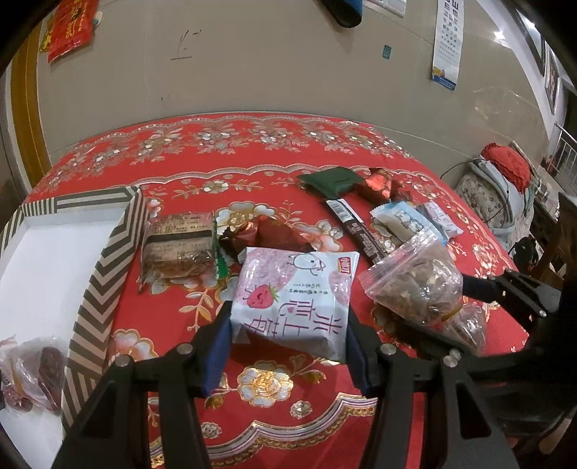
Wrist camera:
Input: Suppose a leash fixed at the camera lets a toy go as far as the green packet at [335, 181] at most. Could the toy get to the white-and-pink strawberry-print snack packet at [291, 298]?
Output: yes
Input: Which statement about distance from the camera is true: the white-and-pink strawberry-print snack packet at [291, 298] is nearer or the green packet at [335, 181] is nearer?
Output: the white-and-pink strawberry-print snack packet is nearer
